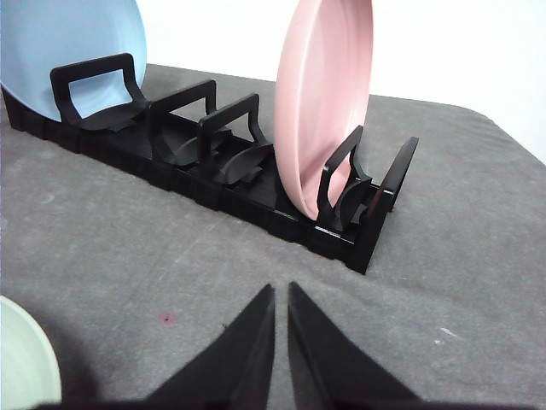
Which has more distance from the camera: the surface at 94,319 or the green plate @ 26,359?
the surface at 94,319
Work out how far the surface at 15,200 is from the camera's viewpoint. Report lengths in centimetres.
32.0 centimeters
Work out how far the pink plate @ 328,111 is from the camera's viewpoint. Report lengths in centimetres.
37.9 centimeters
